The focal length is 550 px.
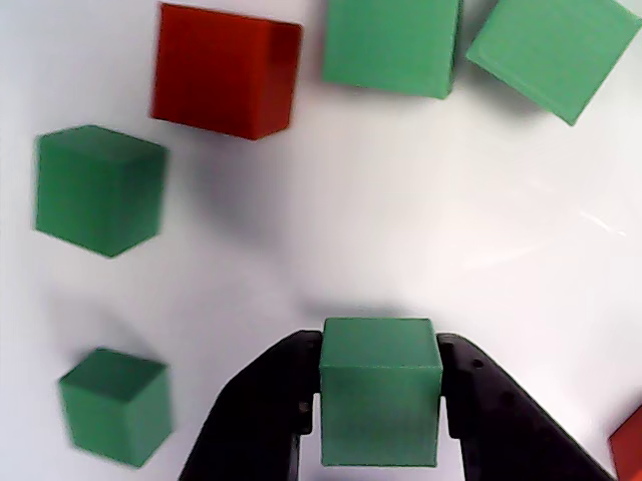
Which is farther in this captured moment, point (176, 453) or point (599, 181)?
point (176, 453)

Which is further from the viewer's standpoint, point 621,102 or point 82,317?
point 82,317

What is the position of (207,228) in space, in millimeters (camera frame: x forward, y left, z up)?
(124, 36, 2)

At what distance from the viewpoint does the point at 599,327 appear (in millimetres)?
113

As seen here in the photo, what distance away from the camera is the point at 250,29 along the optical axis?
90mm

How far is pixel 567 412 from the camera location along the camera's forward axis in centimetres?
12.0

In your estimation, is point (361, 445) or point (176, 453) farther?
point (176, 453)

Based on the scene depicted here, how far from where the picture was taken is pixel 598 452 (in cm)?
12.1

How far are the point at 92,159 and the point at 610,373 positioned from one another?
0.124 metres

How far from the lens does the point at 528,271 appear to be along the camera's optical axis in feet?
0.369

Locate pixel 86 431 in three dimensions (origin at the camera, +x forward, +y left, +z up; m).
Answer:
(0.120, 0.073, -0.052)

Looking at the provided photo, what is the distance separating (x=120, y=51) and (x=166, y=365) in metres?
0.083

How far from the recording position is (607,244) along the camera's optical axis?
4.23 inches

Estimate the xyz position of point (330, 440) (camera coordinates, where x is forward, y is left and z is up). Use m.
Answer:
(0.100, 0.006, -0.039)

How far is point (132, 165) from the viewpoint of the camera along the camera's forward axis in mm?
103

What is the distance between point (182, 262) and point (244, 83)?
5.2 centimetres

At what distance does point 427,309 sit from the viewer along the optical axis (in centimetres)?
11.9

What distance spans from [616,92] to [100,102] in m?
0.118

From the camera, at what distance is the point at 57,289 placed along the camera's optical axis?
13.7 centimetres
